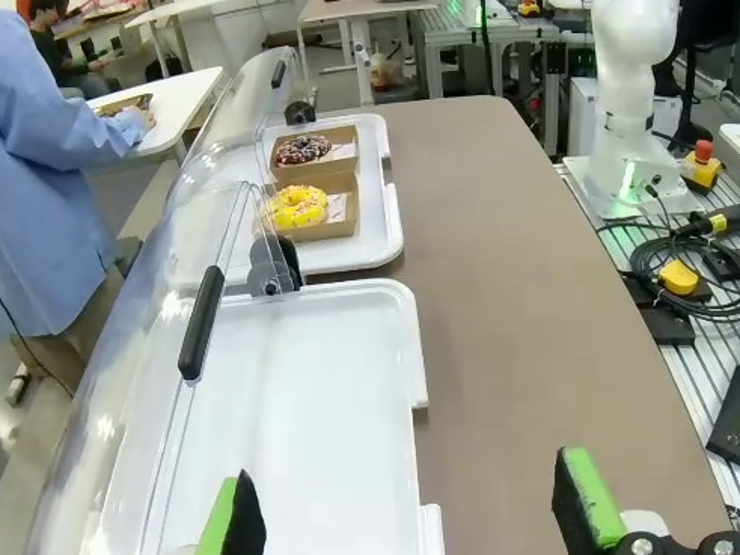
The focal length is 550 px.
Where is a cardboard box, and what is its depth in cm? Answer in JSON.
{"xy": [342, 160], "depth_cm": 81.5}
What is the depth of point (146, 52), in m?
3.981
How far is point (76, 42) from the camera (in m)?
3.805
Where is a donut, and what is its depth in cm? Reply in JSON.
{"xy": [302, 150], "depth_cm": 85.1}
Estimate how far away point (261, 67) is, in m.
0.760
